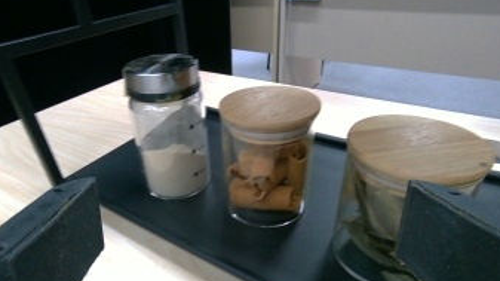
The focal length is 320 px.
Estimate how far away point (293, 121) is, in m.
0.220
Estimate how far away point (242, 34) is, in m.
1.734
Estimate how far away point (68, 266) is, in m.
0.075
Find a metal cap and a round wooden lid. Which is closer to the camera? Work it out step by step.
Metal cap: at (160, 81), depth ≈ 24.8 cm
Round wooden lid: at (420, 147), depth ≈ 18.1 cm
Compare the depths: 18.1 < 24.8
Closer: round wooden lid
